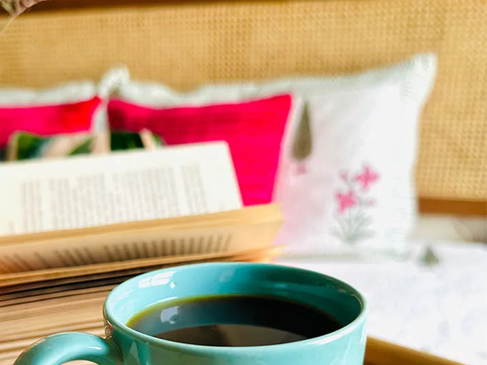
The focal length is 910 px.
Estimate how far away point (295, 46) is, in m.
1.246
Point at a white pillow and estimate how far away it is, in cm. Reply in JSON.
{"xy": [333, 152], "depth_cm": 109.8}
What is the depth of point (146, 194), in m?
0.647
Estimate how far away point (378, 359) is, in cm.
55.8
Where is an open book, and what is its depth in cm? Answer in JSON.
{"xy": [66, 294], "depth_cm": 51.8}
